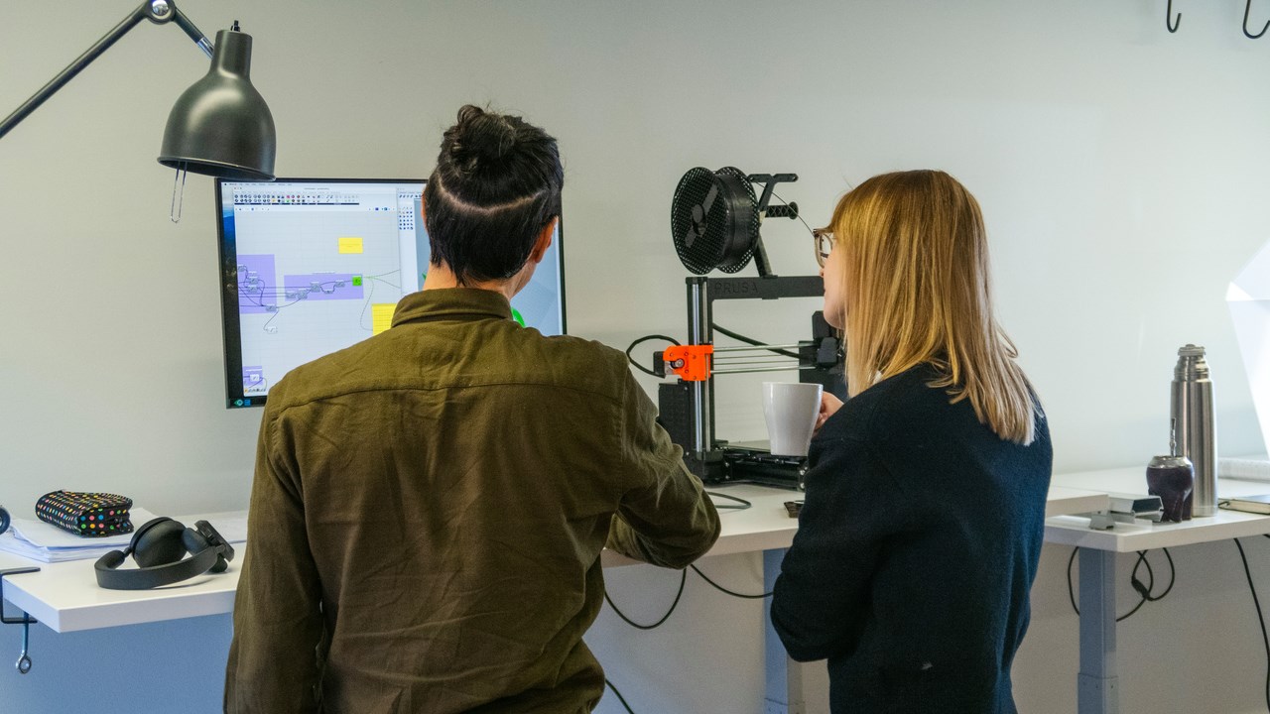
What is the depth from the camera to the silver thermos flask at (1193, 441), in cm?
226.8
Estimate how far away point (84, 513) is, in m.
1.646
